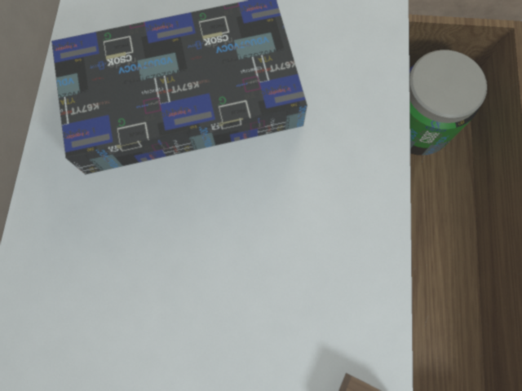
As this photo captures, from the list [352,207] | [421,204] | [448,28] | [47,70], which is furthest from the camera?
[421,204]

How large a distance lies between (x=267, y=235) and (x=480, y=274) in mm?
255

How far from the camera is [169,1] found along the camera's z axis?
39.1 centimetres

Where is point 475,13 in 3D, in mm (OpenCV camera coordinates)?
(799, -680, 1674)

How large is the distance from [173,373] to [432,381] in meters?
0.263

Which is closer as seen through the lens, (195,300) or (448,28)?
(195,300)

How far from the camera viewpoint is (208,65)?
0.330 meters

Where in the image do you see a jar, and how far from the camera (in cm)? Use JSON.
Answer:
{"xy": [442, 98], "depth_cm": 41.0}

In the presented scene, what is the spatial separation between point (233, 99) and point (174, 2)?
13.3 centimetres

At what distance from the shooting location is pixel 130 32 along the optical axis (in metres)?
0.339

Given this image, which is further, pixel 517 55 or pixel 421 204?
pixel 421 204

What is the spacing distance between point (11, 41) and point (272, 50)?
84.4cm

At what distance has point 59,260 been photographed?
0.329 meters

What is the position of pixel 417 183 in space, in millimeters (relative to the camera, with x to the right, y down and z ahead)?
(169, -13, 486)

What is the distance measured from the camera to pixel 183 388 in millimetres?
304

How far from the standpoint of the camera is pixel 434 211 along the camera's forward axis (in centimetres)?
47.7

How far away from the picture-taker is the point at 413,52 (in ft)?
1.553

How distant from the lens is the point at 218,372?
0.306m
